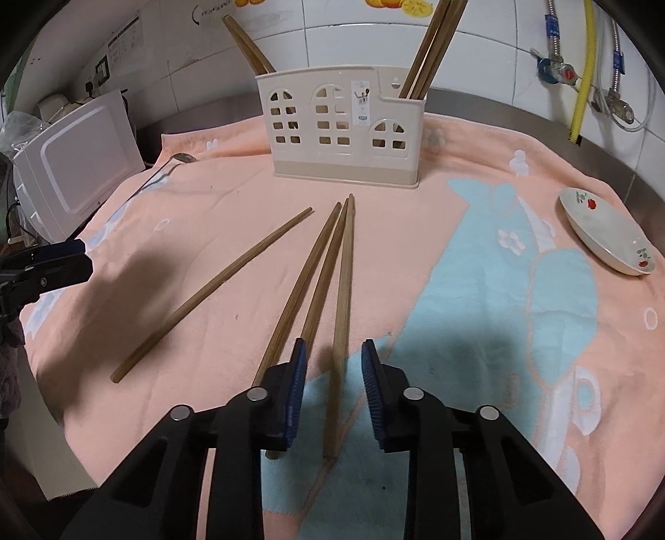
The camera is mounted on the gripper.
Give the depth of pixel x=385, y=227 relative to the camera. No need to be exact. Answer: 9 inches
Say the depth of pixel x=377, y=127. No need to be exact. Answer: 9 inches
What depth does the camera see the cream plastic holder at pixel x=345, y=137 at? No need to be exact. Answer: 10 inches
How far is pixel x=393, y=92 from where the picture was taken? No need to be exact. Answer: 9 inches
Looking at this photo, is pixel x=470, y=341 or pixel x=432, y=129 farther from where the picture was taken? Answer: pixel x=432, y=129
